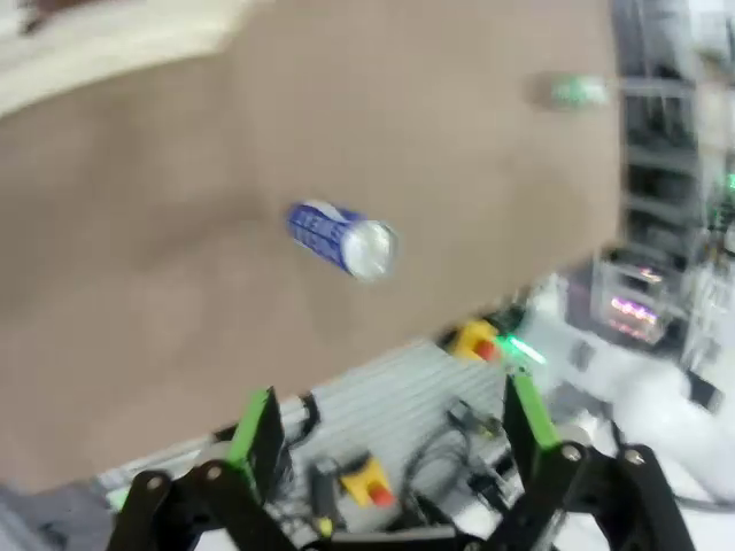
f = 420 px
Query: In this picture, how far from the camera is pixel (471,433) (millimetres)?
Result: ~929 mm
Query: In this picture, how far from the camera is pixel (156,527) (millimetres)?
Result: ~79 mm
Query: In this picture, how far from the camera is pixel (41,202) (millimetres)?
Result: ~296 mm
